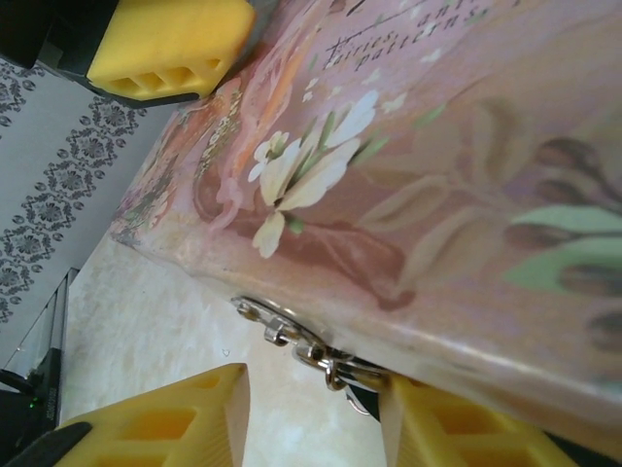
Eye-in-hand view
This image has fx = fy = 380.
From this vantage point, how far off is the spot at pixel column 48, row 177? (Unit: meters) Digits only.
0.567
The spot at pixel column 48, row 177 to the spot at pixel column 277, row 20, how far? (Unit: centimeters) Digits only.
58.4
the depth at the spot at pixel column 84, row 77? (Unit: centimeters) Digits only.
13.7
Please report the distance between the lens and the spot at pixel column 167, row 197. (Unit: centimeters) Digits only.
11.1
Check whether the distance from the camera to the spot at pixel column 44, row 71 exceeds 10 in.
Yes.
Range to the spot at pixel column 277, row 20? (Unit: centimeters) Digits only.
12.6
